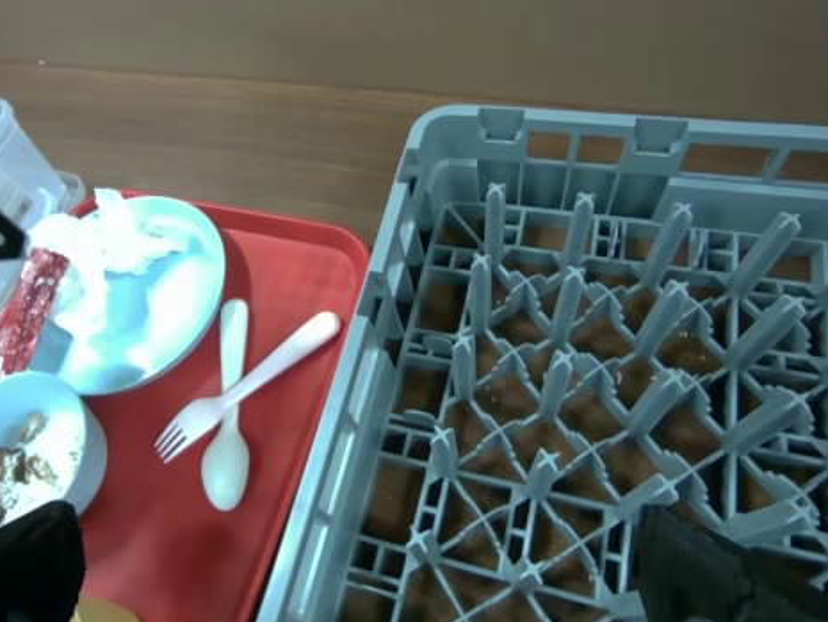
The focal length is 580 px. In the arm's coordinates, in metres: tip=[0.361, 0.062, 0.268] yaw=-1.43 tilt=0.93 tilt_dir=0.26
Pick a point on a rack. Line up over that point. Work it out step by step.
Rack: pixel (597, 357)
Spot straight below the gripper: (430, 602)
Gap right in the picture: about 0.116 m
Gap up in the picture: about 0.145 m
Picture right, in the arm's axes = (cos(yaw), sin(yaw)) = (cos(-1.43), sin(-1.43)) = (0.140, -0.990)
Picture up, in the arm's axes = (-sin(yaw), cos(yaw)) = (0.990, 0.140)
Move = gap right * picture right + gap up * picture up = 0.116 * (0.140, -0.990) + 0.145 * (0.990, 0.140) = (0.160, -0.095) m
New position = tip + move = (0.361, 0.062) + (0.160, -0.095) = (0.521, -0.033) m
Length of the move = sqrt(0.160^2 + (-0.095)^2) = 0.186 m
Lined up before the move (within 0.02 m)? 0.186 >= 0.02, so no
